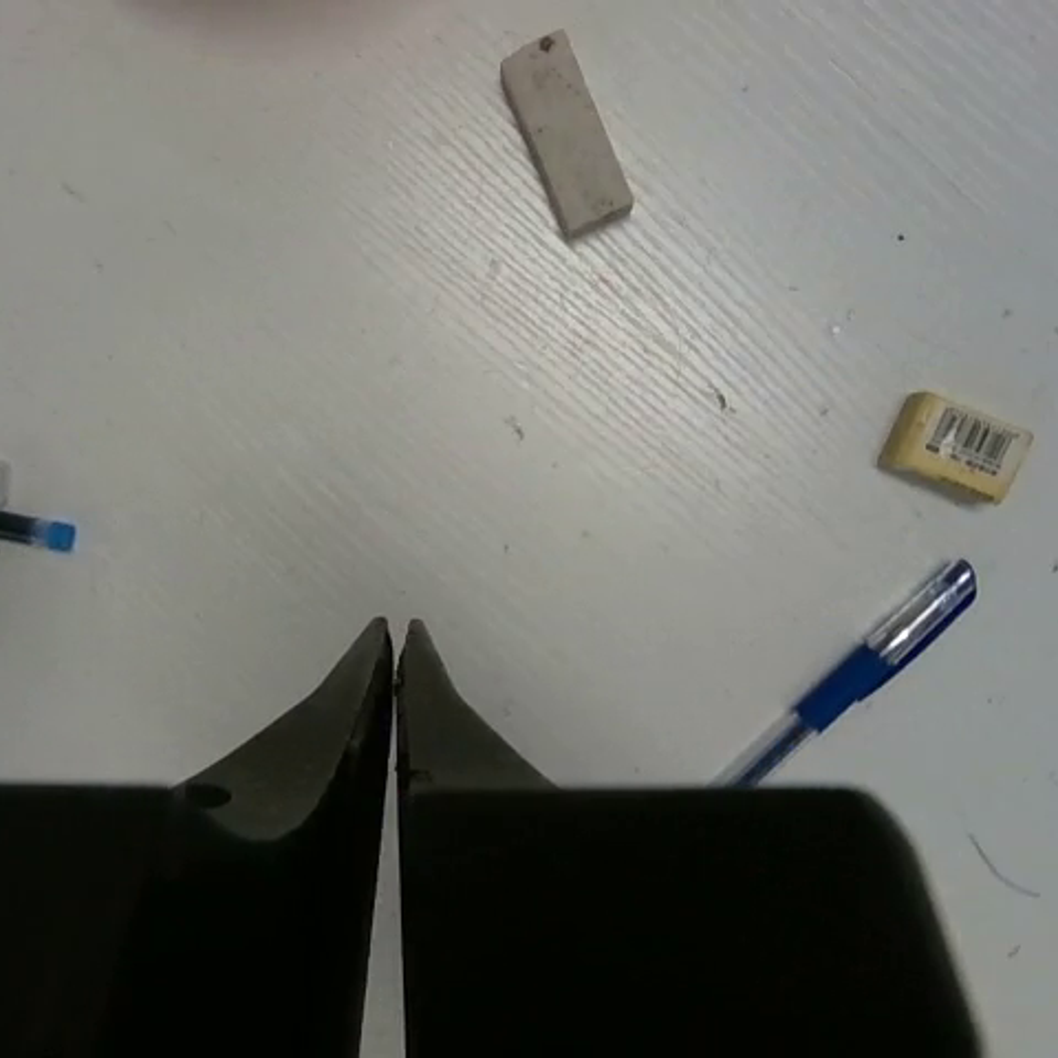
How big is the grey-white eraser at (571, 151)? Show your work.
Actual span ~ 5.6 cm
Endpoints: (528, 45), (602, 224)
Apparent span = sqrt((602 - 528)**2 + (224 - 45)**2) = 194 px
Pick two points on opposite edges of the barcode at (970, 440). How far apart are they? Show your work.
Actual span ~ 2.0 cm
Endpoints: (937, 426), (1004, 455)
Apparent span = sqrt((1004 - 937)**2 + (455 - 426)**2) = 73 px
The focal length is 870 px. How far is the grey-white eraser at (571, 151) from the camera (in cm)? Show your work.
Distance = focal length * actual span / apparent span = 870 * 5.6 / 194 = 25.1 cm
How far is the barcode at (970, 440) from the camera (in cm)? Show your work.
Distance = focal length * actual span / apparent span = 870 * 2.0 / 73 = 23.8 cm
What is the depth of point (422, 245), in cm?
26.5
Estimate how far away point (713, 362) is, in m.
0.26
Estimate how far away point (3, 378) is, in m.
0.28
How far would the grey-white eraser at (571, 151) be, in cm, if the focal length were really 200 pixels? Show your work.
Distance = focal length * actual span / apparent span = 200 * 5.6 / 194 = 5.8 cm
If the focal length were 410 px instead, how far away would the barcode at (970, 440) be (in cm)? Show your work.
Distance = focal length * actual span / apparent span = 410 * 2.0 / 73 = 11.2 cm
